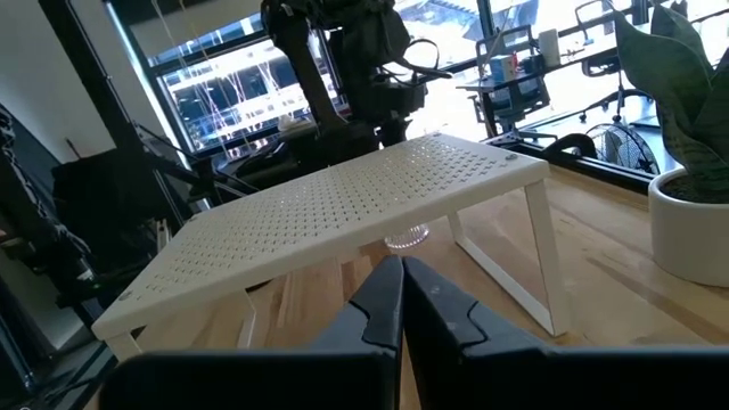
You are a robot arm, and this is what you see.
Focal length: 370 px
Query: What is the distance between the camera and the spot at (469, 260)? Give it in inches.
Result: 17.9 inches
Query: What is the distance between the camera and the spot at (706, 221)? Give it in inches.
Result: 11.4 inches
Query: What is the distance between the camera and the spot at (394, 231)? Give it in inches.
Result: 9.7 inches
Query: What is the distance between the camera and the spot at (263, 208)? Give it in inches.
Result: 14.1 inches
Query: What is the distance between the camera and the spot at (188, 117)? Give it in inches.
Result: 134.9 inches
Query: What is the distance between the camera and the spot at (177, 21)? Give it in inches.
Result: 126.4 inches
